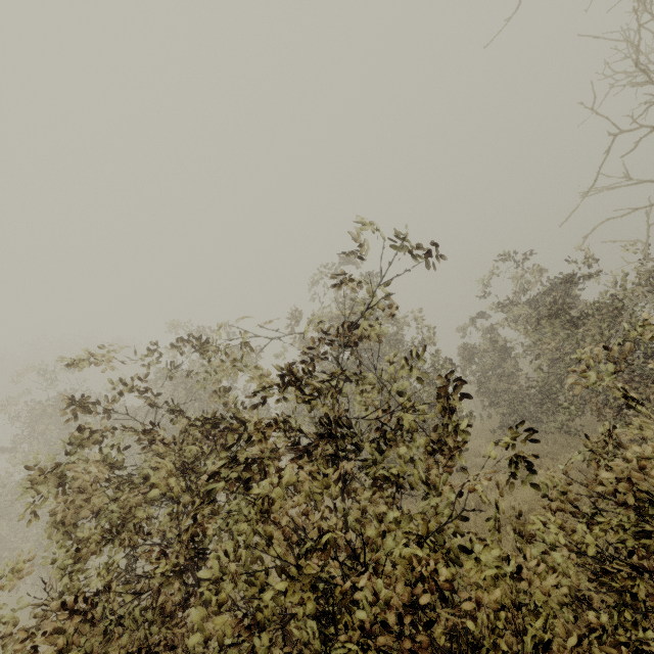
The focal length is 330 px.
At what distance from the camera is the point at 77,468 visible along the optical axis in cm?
237

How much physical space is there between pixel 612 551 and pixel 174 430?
10731 millimetres

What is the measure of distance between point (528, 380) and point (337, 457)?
1095cm

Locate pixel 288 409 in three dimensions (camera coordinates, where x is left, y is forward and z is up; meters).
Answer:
(1.38, 11.75, -2.96)

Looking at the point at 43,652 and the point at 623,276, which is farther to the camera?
the point at 623,276

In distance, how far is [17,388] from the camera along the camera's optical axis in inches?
1007

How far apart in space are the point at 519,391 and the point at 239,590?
11.1 m

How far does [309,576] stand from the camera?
1.34m

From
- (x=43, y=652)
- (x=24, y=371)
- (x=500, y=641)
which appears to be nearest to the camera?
(x=500, y=641)

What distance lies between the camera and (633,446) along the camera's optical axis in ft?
5.76

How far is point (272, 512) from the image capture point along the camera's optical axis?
1.63 m

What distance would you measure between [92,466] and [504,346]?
414 inches

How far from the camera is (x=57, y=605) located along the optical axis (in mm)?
1843

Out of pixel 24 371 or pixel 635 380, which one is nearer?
pixel 635 380

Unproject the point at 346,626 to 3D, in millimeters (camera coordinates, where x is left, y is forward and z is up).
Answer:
(-81, 1325, -1215)

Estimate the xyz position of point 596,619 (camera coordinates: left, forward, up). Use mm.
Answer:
(-1194, 1450, -1298)

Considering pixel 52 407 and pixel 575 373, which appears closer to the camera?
pixel 575 373

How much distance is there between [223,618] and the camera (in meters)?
1.73

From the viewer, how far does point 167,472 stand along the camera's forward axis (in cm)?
232

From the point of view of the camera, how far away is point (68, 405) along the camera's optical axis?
9.93ft

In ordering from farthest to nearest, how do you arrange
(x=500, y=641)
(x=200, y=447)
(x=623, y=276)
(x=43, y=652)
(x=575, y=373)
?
(x=575, y=373) → (x=623, y=276) → (x=200, y=447) → (x=43, y=652) → (x=500, y=641)

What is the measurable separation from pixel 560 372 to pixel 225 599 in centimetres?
904

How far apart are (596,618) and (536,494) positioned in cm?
694
